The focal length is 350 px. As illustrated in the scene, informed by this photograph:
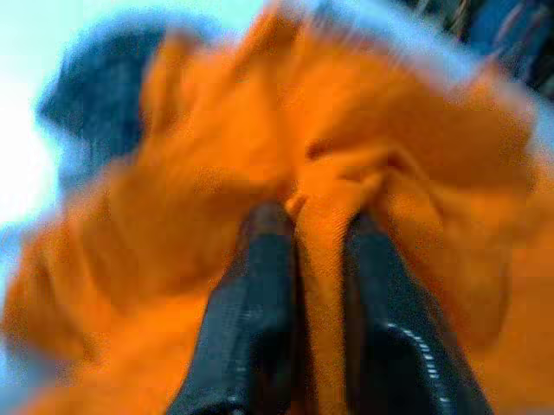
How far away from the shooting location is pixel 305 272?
7.0 cm

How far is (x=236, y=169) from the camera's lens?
0.319 ft

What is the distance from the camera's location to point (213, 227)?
3.81 inches

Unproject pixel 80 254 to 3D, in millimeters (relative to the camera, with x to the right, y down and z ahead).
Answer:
(-61, 16, 108)

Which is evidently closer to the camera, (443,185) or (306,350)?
(306,350)

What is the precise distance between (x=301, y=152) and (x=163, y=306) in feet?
0.193

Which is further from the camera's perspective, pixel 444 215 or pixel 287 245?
pixel 444 215

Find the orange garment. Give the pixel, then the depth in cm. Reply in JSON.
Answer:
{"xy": [389, 147], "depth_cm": 10.1}

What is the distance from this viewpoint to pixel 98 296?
0.343 feet

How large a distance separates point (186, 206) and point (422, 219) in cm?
6.5

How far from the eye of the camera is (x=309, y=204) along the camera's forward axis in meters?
0.079

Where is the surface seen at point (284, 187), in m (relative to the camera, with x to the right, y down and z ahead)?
(0.002, -0.005, 0.096)

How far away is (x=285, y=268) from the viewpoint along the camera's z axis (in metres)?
0.063

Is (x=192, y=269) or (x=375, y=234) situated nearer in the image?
(x=375, y=234)

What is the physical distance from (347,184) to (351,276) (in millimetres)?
27

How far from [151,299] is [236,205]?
37 mm

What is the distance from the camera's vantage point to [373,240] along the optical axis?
2.69 inches

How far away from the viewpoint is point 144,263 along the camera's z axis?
0.101 metres
